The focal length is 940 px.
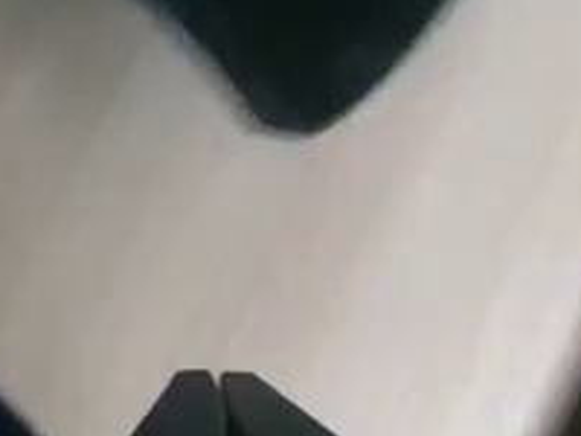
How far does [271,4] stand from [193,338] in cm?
6.0

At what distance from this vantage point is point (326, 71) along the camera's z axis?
12.0cm

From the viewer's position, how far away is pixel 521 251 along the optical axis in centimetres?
20.4

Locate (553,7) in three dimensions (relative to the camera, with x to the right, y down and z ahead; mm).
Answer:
(51, -42, 204)

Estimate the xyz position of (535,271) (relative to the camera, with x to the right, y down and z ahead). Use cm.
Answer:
(4.9, 1.1, 20.8)

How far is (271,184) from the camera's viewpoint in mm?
160

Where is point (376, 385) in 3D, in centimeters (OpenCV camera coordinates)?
(1.5, 3.1, 18.0)

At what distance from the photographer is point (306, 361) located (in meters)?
0.169

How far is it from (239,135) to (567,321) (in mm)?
99

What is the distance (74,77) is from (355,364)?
0.076 meters

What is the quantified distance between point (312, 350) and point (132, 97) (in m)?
0.057

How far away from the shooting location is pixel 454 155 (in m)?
0.188

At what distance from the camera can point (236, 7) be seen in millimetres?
112

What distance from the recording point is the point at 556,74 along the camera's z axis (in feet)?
0.678

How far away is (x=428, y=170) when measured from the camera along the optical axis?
18.4 cm

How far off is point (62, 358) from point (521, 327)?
4.19 inches

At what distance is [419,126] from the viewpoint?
0.595 ft

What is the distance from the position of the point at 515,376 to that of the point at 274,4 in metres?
0.121
